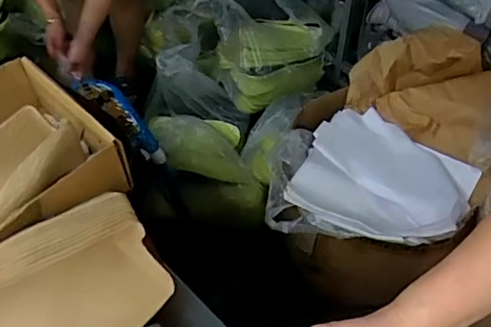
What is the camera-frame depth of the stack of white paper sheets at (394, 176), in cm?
102.0
